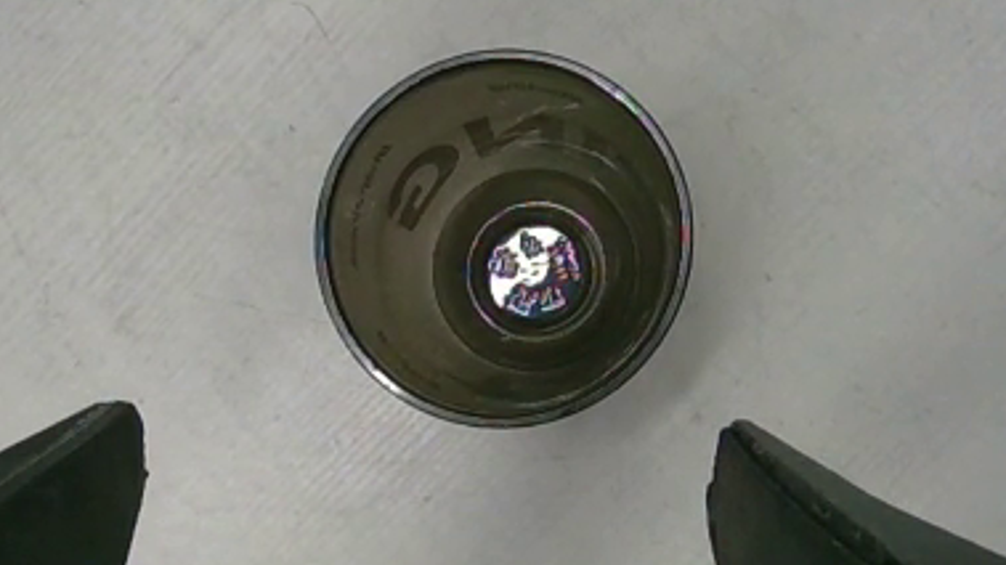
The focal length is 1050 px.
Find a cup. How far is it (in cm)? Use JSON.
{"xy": [505, 205], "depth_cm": 32.8}
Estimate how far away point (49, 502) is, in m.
0.117
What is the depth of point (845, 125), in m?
0.320
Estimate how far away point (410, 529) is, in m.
0.337
